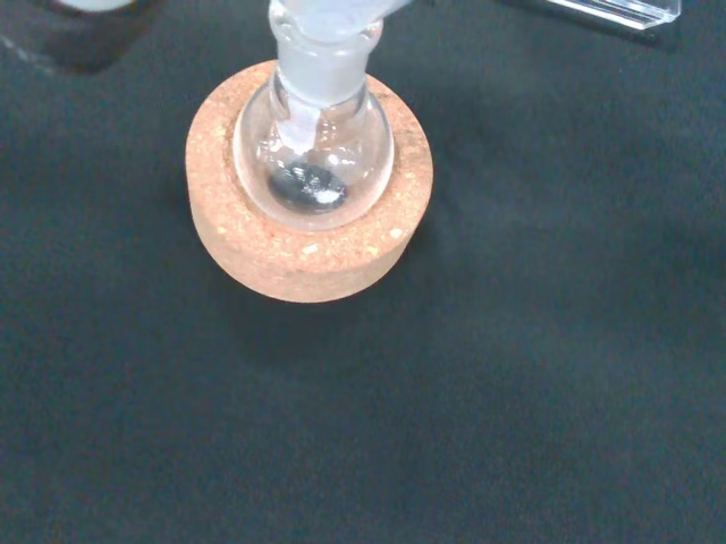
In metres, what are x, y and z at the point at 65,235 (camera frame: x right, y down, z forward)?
(-0.097, -0.012, 0.224)

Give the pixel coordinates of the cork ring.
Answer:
(307, 253)

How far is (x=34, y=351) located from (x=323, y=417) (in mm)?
89

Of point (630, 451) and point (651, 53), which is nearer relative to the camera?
point (630, 451)

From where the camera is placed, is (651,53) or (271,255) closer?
(271,255)

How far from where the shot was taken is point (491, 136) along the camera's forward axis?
0.884ft

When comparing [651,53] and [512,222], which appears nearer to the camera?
[512,222]

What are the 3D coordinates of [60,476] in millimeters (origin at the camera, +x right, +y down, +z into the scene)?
(-86, 57, 197)

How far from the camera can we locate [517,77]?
0.283m

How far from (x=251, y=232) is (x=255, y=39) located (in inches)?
3.92

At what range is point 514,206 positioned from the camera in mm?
259

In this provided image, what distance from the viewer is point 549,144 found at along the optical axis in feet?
0.896

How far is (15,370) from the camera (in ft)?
0.675

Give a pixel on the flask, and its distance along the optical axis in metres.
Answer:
(314,149), 0.198 metres

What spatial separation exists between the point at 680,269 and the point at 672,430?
0.203ft

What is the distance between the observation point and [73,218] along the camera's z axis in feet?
0.744

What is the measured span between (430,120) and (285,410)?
12.5 centimetres

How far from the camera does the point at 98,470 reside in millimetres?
199

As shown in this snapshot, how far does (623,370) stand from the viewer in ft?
0.792
